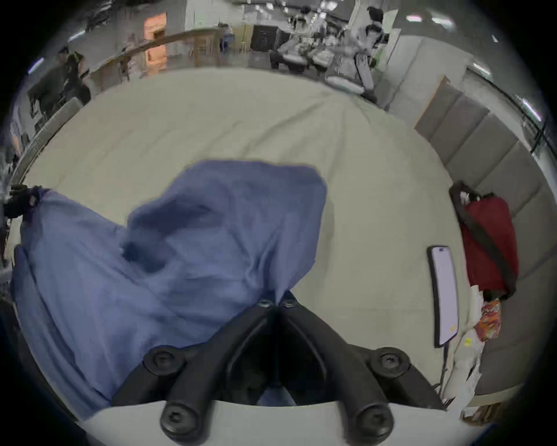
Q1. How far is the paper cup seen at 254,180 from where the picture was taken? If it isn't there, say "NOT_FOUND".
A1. NOT_FOUND

Q2. the point at 204,167 further than 8 cm from cam
Write 1 for yes and 0 for no.
A2. 1

Q3. Tell me how far it is between the point at 143,257 and the point at 215,287.
A3. 6.9 cm

